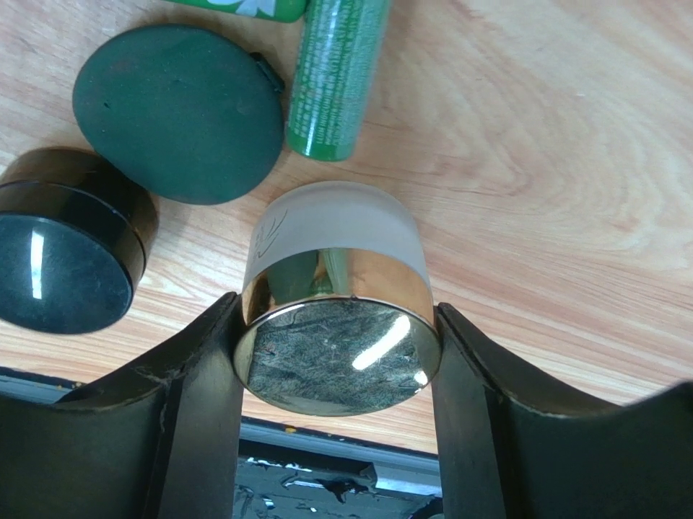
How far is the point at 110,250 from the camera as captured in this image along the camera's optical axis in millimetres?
119

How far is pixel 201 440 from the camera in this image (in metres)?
0.089

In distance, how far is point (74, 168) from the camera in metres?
0.125

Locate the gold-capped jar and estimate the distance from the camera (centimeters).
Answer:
(333, 244), 12.2 centimeters

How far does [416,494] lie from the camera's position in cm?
31.2

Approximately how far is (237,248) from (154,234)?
28 millimetres

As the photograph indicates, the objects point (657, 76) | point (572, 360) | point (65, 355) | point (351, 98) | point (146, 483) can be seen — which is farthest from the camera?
point (572, 360)

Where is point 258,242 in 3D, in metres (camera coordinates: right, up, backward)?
(-0.026, 0.005, -0.136)

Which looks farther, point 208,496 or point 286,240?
point 286,240

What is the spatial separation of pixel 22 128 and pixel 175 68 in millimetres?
53

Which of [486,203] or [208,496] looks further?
[486,203]

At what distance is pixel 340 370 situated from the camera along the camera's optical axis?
12.4cm

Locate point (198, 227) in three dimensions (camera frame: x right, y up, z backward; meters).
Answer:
(-0.049, 0.011, -0.153)

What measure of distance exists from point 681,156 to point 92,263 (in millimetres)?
181

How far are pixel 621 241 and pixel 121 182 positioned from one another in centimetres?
17.2

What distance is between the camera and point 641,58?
0.128 metres

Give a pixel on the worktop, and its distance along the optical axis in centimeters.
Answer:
(594,162), 14.9 centimeters

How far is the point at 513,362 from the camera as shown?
0.094 meters

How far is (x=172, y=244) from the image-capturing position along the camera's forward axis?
15.7 cm
